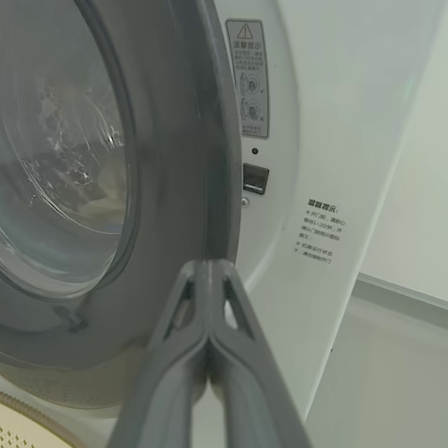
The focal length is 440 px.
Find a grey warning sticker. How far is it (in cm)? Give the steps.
Position in the image: (245, 29)
Endpoints: (243, 19), (260, 137)
Size in the image = sqrt((260 - 243)**2 + (137 - 19)**2) = 119 px
Real size ~ 7.9 cm
Depth = focal length * real size / size in the image = 440 * 7.9 / 119 = 29.2 cm
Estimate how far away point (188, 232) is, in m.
0.254
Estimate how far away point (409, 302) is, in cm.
108.6
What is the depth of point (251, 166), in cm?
33.2
